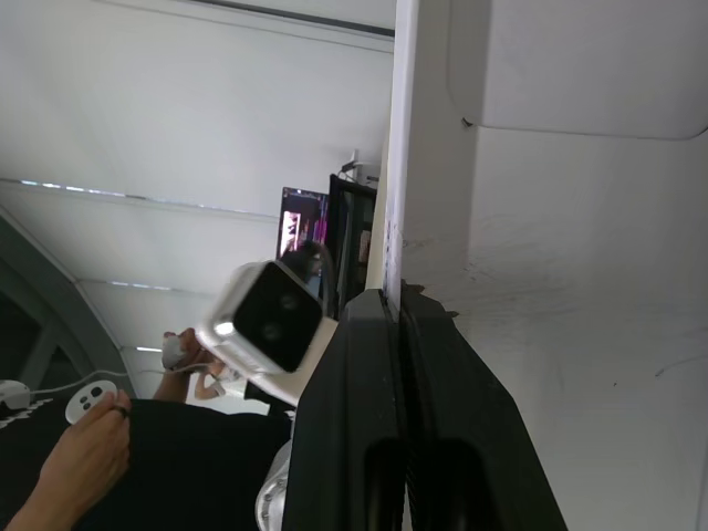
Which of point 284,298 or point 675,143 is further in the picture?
point 284,298

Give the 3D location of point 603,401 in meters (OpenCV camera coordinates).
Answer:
(0.069, 0.037, 0.117)

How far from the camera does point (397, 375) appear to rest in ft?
0.229

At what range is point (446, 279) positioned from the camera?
0.110 metres

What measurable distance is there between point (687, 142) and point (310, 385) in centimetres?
11.9

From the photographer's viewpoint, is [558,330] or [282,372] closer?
[558,330]

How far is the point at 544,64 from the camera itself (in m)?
0.112

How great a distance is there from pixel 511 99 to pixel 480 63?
0.47 inches

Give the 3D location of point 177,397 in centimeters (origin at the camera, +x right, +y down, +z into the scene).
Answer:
(-36.0, 28.1, 91.8)

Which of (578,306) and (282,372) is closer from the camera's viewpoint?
(578,306)

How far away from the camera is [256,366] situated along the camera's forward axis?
0.644ft

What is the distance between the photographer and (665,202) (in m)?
0.116

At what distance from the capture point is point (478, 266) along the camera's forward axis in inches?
4.33

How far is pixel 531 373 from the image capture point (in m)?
0.115

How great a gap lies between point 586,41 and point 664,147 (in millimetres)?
35

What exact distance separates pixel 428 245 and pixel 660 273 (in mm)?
65

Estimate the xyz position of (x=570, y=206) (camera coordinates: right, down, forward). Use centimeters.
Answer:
(5.7, -1.5, 11.2)

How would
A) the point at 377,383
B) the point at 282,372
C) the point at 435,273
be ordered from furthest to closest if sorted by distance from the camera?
the point at 282,372
the point at 435,273
the point at 377,383

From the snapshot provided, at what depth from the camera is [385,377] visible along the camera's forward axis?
6.7 centimetres

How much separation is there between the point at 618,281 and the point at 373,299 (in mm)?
70

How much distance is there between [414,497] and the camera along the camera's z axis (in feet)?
0.215

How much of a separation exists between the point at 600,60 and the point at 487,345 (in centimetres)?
8.1

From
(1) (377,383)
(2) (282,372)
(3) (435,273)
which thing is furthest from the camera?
(2) (282,372)
